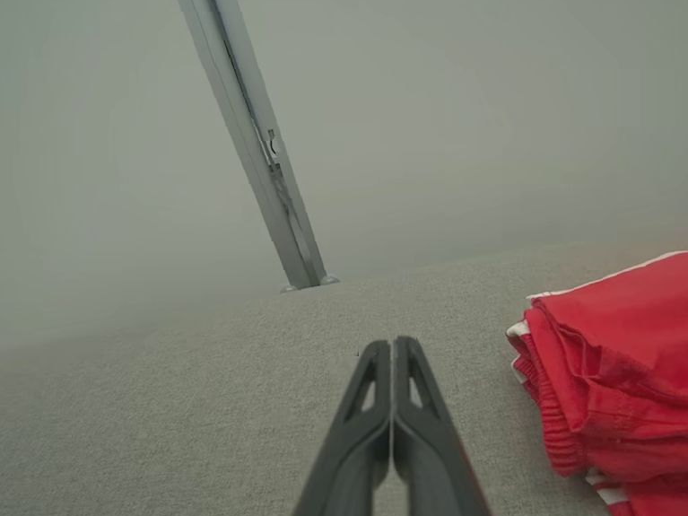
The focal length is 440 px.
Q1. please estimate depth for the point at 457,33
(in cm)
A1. Around 62.6 centimeters

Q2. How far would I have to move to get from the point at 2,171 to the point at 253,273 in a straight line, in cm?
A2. Around 43.9 centimeters

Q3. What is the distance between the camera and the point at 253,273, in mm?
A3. Around 824 millimeters

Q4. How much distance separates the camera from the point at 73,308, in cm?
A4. Around 90.4 centimeters

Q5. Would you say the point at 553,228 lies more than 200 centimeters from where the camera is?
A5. Nope

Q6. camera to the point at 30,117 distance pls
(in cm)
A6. Around 75.2 centimeters

